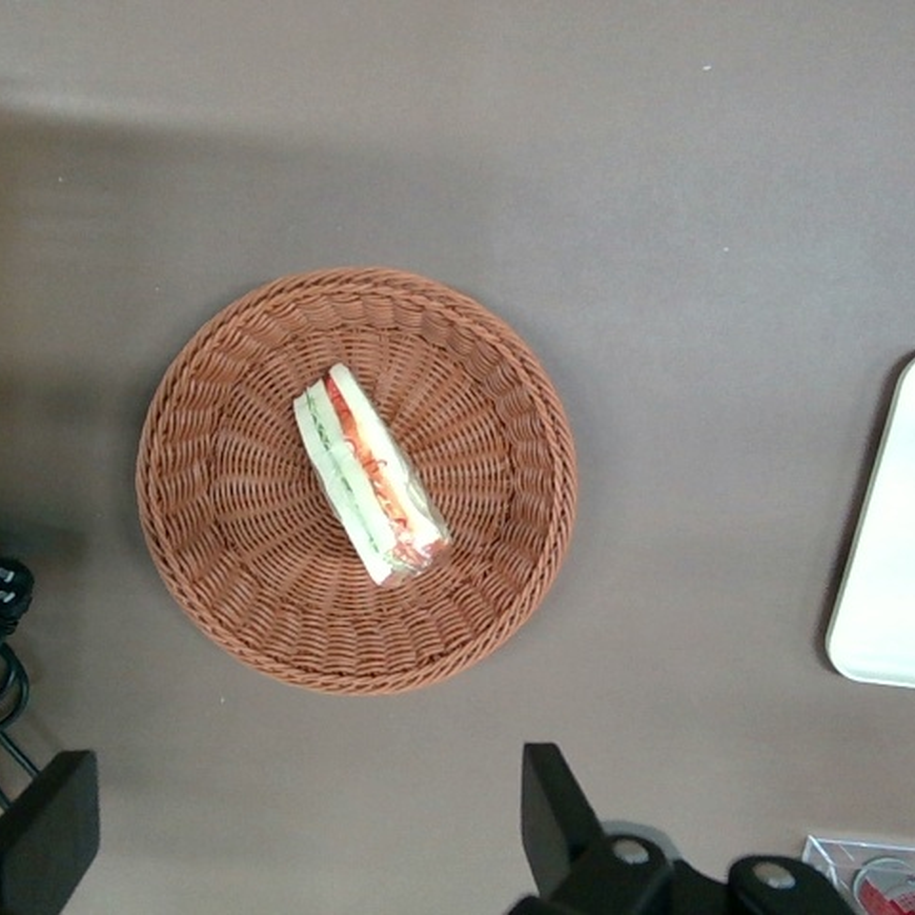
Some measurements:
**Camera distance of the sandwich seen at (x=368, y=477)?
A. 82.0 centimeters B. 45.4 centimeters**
B. 45.4 centimeters

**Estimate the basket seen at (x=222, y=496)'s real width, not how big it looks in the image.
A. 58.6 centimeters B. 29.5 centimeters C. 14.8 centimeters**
B. 29.5 centimeters

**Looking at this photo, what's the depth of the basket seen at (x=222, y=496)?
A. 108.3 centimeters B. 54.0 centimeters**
B. 54.0 centimeters

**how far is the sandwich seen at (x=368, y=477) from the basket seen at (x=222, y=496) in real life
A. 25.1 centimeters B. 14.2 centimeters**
B. 14.2 centimeters

